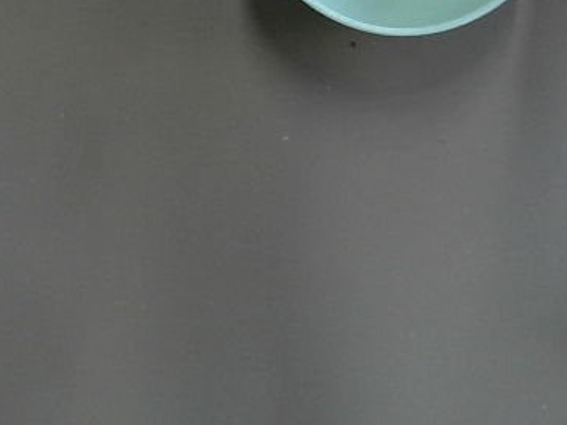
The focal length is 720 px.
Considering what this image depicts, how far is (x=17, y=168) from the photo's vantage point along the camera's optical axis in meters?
0.372

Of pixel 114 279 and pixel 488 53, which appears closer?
pixel 488 53

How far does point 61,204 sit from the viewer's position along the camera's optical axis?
37.1cm

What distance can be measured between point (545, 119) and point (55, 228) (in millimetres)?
251

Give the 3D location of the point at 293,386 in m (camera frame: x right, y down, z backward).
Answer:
(0.005, 0.086, -0.365)

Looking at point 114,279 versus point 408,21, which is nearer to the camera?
point 408,21

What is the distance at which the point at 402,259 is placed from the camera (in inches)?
14.02

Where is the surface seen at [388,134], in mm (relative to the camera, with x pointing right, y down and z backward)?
(52, -39, -353)

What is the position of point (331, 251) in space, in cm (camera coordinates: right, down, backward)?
(2.4, 1.9, -35.9)

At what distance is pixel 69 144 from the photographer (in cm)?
36.9

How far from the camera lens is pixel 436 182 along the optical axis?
352 millimetres

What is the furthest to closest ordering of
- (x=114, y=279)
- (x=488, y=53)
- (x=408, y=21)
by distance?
(x=114, y=279)
(x=488, y=53)
(x=408, y=21)

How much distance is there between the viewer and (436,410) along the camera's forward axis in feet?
1.178

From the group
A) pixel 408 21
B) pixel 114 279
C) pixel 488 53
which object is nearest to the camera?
pixel 408 21

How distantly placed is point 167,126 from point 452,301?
166 mm

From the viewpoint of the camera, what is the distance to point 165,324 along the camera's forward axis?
1.211 feet

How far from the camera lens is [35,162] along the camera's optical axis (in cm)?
37.1

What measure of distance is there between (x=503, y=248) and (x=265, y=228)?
0.118 m

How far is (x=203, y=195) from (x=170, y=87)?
2.23 inches

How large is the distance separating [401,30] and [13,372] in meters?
0.257

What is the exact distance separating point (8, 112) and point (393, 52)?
0.648ft

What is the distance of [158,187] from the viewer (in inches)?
14.39
